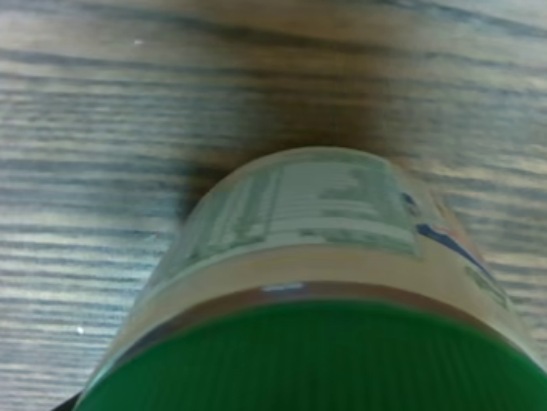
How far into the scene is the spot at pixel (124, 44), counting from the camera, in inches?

4 inches

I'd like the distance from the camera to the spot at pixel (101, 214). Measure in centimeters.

12 centimeters

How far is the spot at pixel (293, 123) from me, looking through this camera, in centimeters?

11 centimeters

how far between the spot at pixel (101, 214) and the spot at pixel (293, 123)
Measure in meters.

0.05 meters

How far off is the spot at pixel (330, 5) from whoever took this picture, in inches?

4 inches

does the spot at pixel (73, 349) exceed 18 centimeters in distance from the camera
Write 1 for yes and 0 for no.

0

